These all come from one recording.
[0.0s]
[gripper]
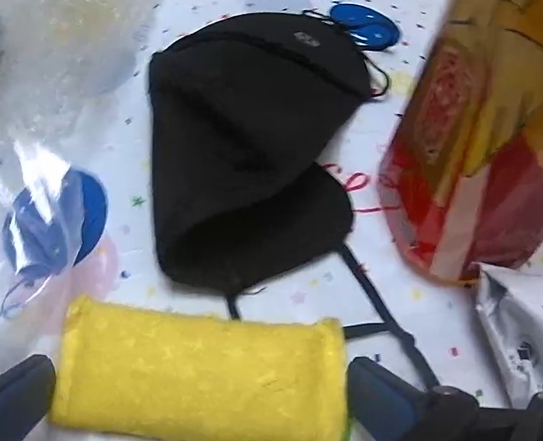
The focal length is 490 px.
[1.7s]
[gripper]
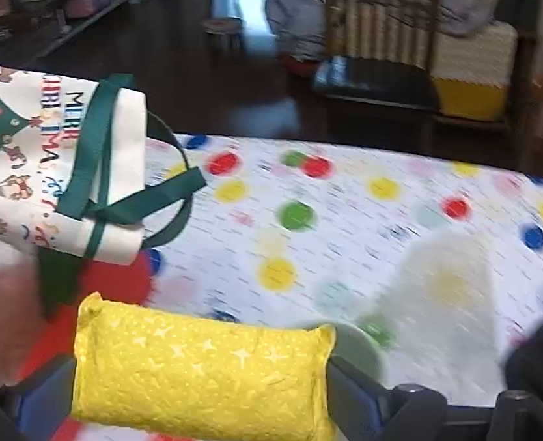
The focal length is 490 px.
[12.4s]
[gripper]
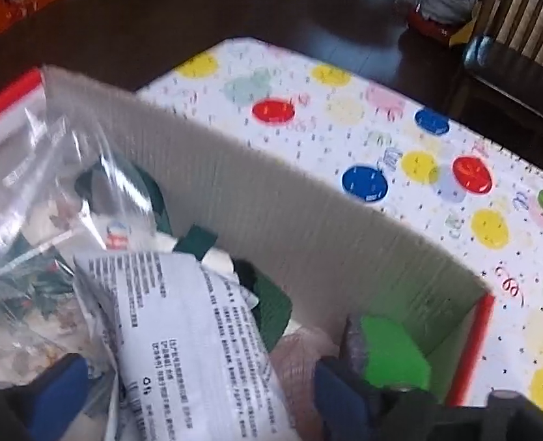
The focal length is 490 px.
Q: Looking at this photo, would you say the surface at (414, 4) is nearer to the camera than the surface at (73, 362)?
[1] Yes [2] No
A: 2
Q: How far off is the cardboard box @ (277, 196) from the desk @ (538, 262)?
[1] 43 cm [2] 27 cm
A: 2
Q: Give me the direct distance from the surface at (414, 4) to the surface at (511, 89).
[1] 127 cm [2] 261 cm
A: 1
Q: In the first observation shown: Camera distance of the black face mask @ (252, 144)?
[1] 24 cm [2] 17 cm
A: 2
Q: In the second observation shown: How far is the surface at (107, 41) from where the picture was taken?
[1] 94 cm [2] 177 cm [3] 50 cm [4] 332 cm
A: 4
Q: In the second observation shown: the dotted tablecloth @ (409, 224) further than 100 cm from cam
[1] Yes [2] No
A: 2
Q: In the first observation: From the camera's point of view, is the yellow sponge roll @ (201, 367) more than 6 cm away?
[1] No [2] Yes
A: 2
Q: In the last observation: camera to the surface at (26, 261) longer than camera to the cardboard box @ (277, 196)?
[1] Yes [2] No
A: 2
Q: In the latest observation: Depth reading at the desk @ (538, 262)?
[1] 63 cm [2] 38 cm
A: 2
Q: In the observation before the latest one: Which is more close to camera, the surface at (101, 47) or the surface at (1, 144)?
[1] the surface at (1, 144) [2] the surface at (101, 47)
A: 1
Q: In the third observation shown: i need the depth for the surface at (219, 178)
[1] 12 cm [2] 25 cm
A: 2
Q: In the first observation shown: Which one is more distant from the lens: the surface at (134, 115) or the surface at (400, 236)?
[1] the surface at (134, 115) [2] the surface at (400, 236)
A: 1
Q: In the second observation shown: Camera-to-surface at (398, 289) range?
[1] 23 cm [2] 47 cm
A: 2
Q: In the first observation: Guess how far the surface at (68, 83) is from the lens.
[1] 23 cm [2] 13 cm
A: 1
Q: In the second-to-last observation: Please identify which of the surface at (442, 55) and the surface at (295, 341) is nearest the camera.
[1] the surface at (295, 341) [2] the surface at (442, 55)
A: 1
